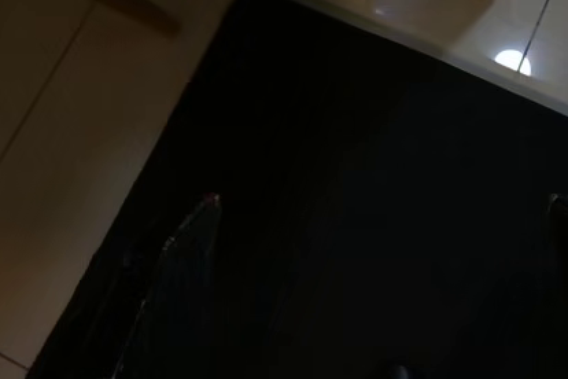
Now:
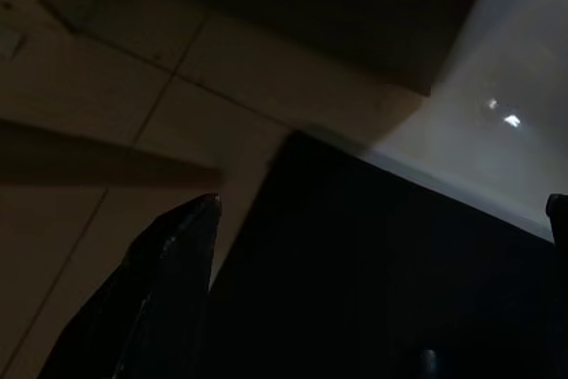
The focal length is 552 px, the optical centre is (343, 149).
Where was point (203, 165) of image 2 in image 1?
[161, 16]
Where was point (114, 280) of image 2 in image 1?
on the gripper
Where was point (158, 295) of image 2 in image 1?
on the gripper
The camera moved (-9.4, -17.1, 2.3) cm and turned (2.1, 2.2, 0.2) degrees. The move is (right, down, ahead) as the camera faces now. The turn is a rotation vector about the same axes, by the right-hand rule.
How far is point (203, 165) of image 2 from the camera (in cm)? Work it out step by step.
Match in image 1: (161, 16)
Lens distortion: small
Without the rotation = (161, 16) rotated by (-2.1, -2.2, -0.2) degrees = (138, 36)
Parallax in y = 36 - 165 = -129 px
Pixels from centre = 36 - 149 = -113 px
Depth = (focal length × move down - pixels from centre × move ahead) / parallax = (552 × (-17.1) - (-113) × 2.3) / (-129) = (-9439.2 - (-259.9)) / (-129) = -9179.3 / (-129) = 71.2 cm
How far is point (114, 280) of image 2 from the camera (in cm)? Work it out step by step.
Match in image 1: it moves with the camera, so can't triangulate
Depth by eye ≈ 7.9 cm
